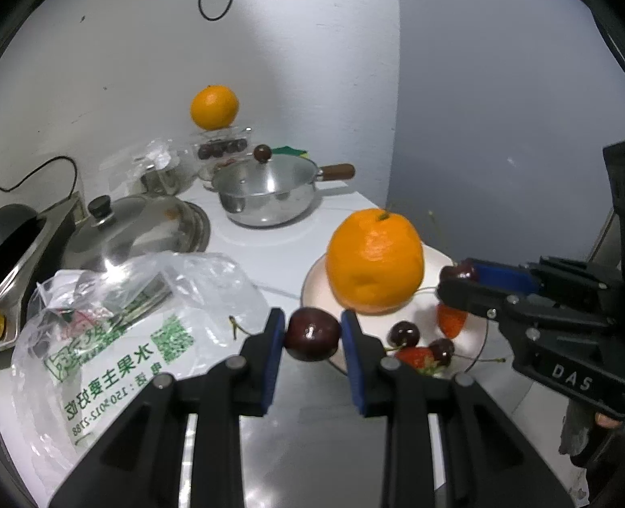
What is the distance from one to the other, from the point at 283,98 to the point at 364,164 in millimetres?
349

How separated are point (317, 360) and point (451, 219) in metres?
0.450

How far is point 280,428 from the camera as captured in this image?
157 mm

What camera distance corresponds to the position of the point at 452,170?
15.75 inches

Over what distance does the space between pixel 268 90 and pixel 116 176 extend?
43.8cm

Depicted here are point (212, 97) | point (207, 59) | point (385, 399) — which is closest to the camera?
point (385, 399)

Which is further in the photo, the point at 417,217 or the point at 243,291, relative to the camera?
the point at 417,217

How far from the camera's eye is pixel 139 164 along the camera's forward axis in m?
0.376

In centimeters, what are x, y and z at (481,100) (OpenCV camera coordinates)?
(28.1, -25.7, 28.0)

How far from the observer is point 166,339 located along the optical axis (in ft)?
0.703

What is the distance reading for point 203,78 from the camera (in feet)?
1.390

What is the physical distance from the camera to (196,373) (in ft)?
0.618

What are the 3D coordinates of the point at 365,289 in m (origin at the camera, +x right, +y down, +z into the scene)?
(0.043, 0.029, 0.195)

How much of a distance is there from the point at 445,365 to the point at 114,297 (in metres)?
0.318

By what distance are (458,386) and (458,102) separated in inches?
18.11

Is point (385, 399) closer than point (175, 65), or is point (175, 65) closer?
point (385, 399)

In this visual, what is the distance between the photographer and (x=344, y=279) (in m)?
0.201

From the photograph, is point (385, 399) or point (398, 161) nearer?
point (385, 399)

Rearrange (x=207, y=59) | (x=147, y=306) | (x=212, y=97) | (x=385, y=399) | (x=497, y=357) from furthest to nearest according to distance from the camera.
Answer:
(x=207, y=59), (x=212, y=97), (x=147, y=306), (x=497, y=357), (x=385, y=399)

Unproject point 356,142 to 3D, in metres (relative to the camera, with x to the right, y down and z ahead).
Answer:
(0.139, -0.347, 0.707)

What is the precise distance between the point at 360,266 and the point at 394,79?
73.8cm

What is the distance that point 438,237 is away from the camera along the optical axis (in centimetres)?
49.0

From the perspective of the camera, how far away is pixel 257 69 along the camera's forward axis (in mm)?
463
